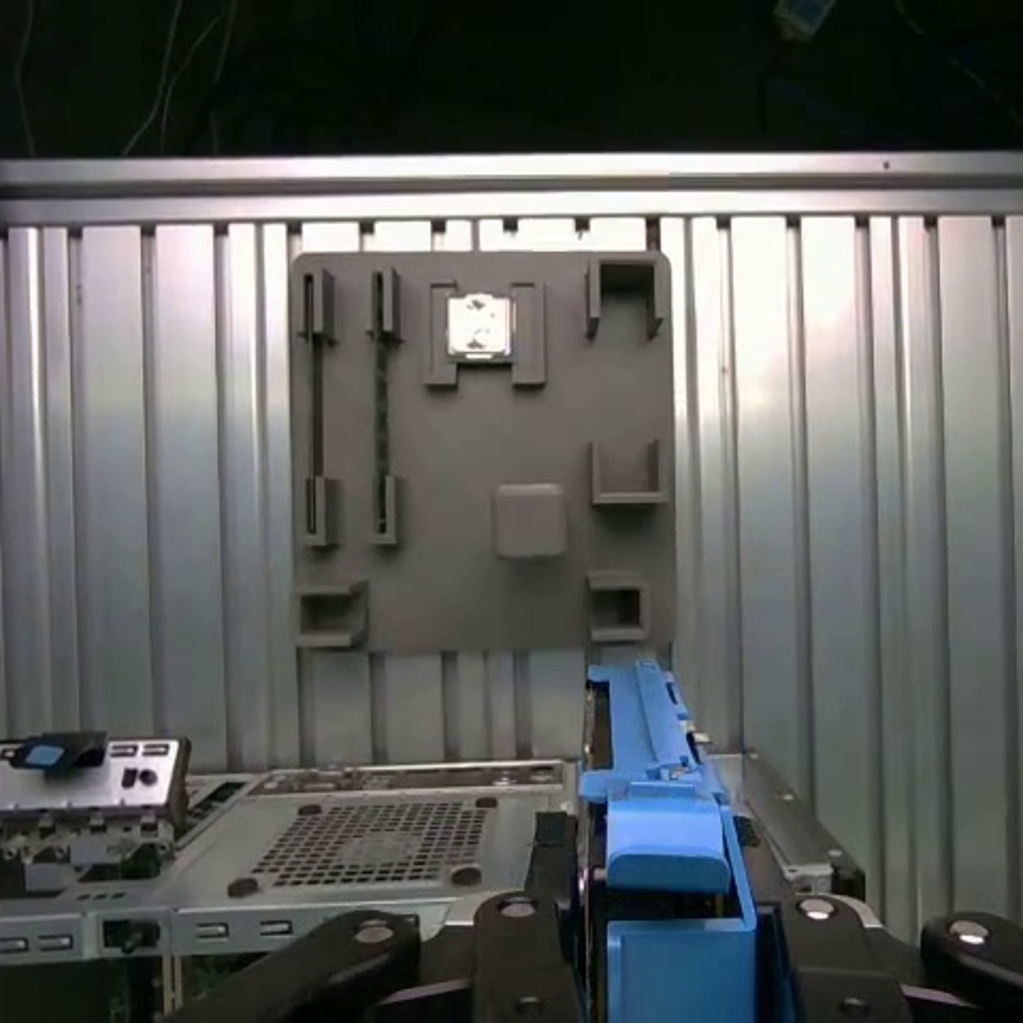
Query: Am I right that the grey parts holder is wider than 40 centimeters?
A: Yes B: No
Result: B
